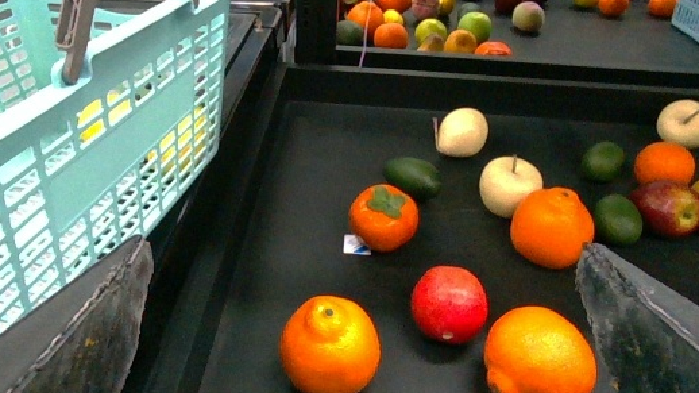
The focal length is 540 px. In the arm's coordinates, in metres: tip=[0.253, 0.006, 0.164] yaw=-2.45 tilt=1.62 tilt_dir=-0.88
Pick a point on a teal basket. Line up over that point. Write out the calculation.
Teal basket: at (33, 126)
Going straight down, the gripper lands: below the picture
Gap right in the picture ≈ -0.151 m
Gap up in the picture ≈ 0.166 m
Picture right, in the arm's axes = (cos(yaw), sin(yaw)) = (cos(-2.45), sin(-2.45)) = (-0.770, -0.638)
Picture up, in the arm's axes = (-sin(yaw), cos(yaw)) = (0.638, -0.770)
Move = gap right × picture right + gap up × picture up = -0.151 × (-0.770, -0.638) + 0.166 × (0.638, -0.770) = (0.222, -0.031) m
Goal = tip + move = (0.253, 0.006) + (0.222, -0.031) = (0.475, -0.025) m
Length of the move = √(0.222² + (-0.031)²) = 0.224 m
Lined up to begin with (within 0.02 m)? 0.224 ≥ 0.02, so no
